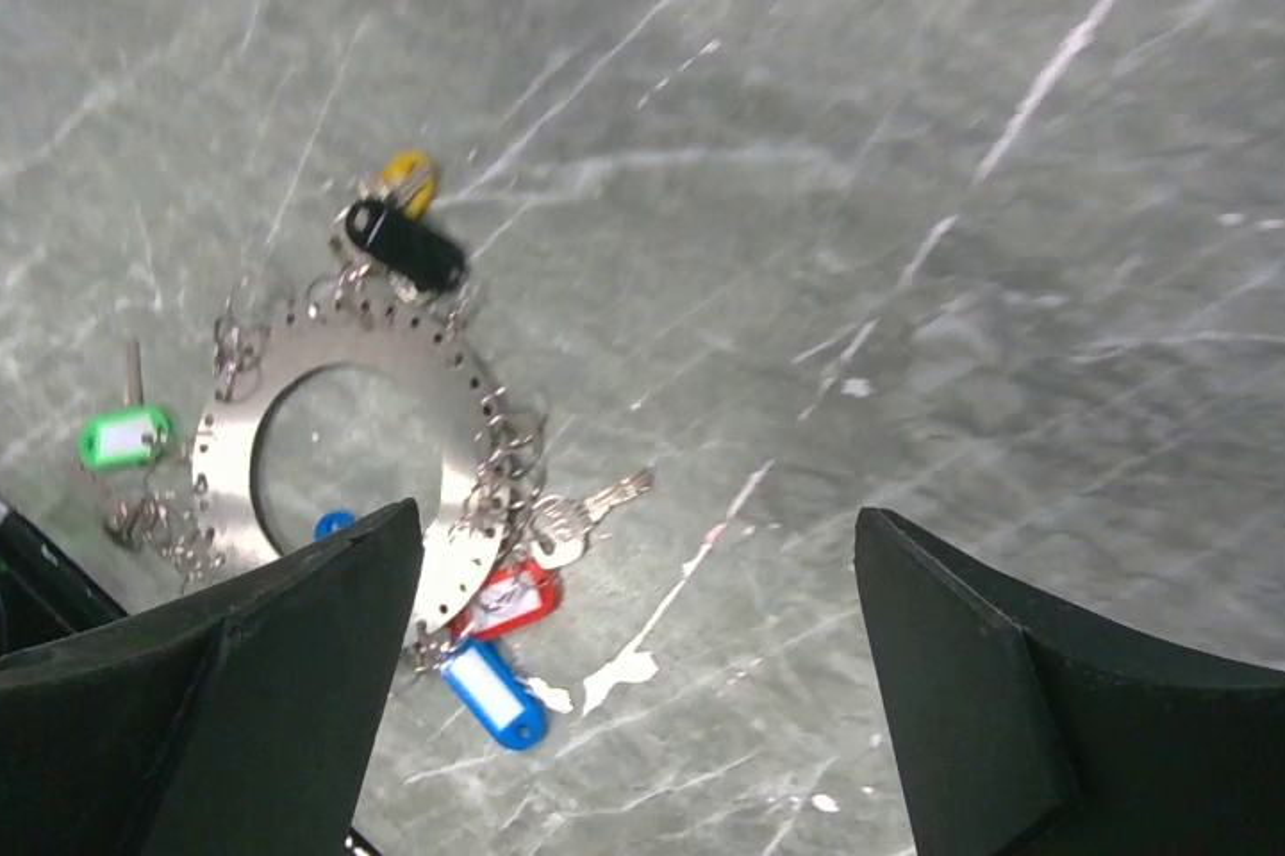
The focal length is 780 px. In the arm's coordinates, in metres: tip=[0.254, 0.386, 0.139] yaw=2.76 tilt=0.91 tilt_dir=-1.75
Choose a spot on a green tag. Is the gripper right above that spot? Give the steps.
Green tag: pixel (116, 444)
Where the gripper would land: (745, 483)
Error right in the image ≈ -0.264 m
Error up in the image ≈ 0.014 m
Image right, in the arm's axes = (cos(yaw), sin(yaw)) = (cos(2.76), sin(2.76)) = (-0.928, 0.372)
Image up, in the arm's axes = (-sin(yaw), cos(yaw)) = (-0.372, -0.928)
Move = error right · image right + error up · image up = -0.264 · (-0.928, 0.372) + 0.014 · (-0.372, -0.928) = (0.240, -0.111) m
New position = tip + move = (0.254, 0.386) + (0.240, -0.111) = (0.494, 0.275) m
Distance to move = √(0.240² + (-0.111)²) = 0.264 m
Lined up (within 0.02 m)? 0.264 ≥ 0.02, so no
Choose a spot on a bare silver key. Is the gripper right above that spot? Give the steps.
Bare silver key: pixel (568, 518)
Where the gripper would land: (745, 483)
Error right in the image ≈ -0.065 m
Error up in the image ≈ -0.013 m
Image right, in the arm's axes = (cos(yaw), sin(yaw)) = (cos(2.76), sin(2.76)) = (-0.928, 0.372)
Image up, in the arm's axes = (-sin(yaw), cos(yaw)) = (-0.372, -0.928)
Move = error right · image right + error up · image up = -0.065 · (-0.928, 0.372) + (-0.013) · (-0.372, -0.928) = (0.065, -0.012) m
New position = tip + move = (0.254, 0.386) + (0.065, -0.012) = (0.319, 0.374) m
Distance to move = √(0.065² + (-0.012)²) = 0.066 m
Lined up (within 0.02 m)? 0.066 ≥ 0.02, so no
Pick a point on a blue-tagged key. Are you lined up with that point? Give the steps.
Blue-tagged key: pixel (505, 705)
Where the gripper would land: (745, 483)
Error right in the image ≈ -0.088 m
Error up in the image ≈ -0.082 m
Image right, in the arm's axes = (cos(yaw), sin(yaw)) = (cos(2.76), sin(2.76)) = (-0.928, 0.372)
Image up, in the arm's axes = (-sin(yaw), cos(yaw)) = (-0.372, -0.928)
Move = error right · image right + error up · image up = -0.088 · (-0.928, 0.372) + (-0.082) · (-0.372, -0.928) = (0.112, 0.043) m
New position = tip + move = (0.254, 0.386) + (0.112, 0.043) = (0.366, 0.429) m
Distance to move = √(0.112² + 0.043²) = 0.120 m
Lined up (within 0.02 m)? 0.120 ≥ 0.02, so no
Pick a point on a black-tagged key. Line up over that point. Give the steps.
Black-tagged key: pixel (389, 236)
Where the gripper would land: (745, 483)
Error right in the image ≈ -0.129 m
Error up in the image ≈ 0.090 m
Image right, in the arm's axes = (cos(yaw), sin(yaw)) = (cos(2.76), sin(2.76)) = (-0.928, 0.372)
Image up, in the arm's axes = (-sin(yaw), cos(yaw)) = (-0.372, -0.928)
Move = error right · image right + error up · image up = -0.129 · (-0.928, 0.372) + 0.090 · (-0.372, -0.928) = (0.086, -0.132) m
New position = tip + move = (0.254, 0.386) + (0.086, -0.132) = (0.340, 0.254) m
Distance to move = √(0.086² + (-0.132)²) = 0.158 m
Lined up to begin with (within 0.02 m)? 0.158 ≥ 0.02, so no
